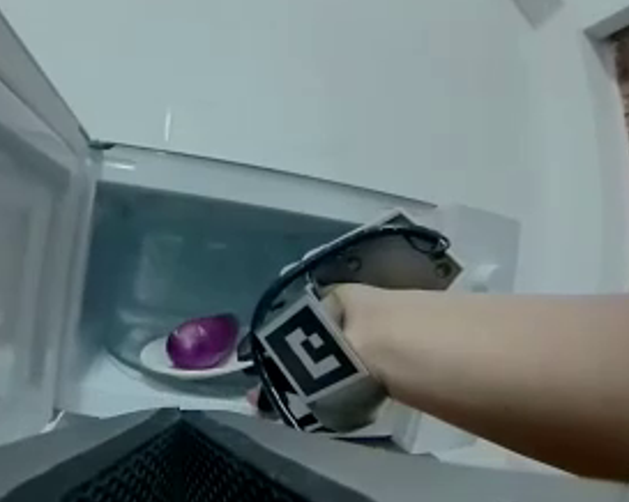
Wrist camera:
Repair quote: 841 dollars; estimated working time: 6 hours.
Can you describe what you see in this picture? A hand holding a device with a black-and-white square marker reaches into an open microwave, where a shiny purple object sits on a white dish.
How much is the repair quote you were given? The repair quote is 841 dollars.
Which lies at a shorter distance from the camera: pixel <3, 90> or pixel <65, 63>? pixel <3, 90>
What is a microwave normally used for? It is normally used for heating or cooking food.
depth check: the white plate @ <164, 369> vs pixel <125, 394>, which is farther white plate @ <164, 369>
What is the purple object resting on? A white plate
